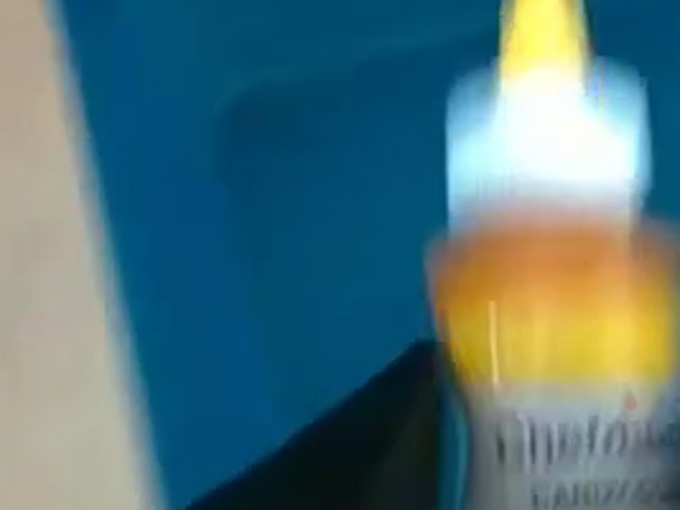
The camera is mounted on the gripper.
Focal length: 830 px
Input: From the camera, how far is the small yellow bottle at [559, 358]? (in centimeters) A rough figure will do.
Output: I'd estimate 9 cm.
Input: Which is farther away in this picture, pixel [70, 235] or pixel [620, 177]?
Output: pixel [70, 235]
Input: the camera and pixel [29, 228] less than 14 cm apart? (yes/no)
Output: No.
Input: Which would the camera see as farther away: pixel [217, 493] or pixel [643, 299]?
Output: That would be pixel [643, 299].
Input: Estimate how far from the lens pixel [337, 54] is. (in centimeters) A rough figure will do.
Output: Roughly 22 cm from the viewpoint.
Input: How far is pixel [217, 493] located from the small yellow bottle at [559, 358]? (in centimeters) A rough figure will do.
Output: The distance is about 4 cm.
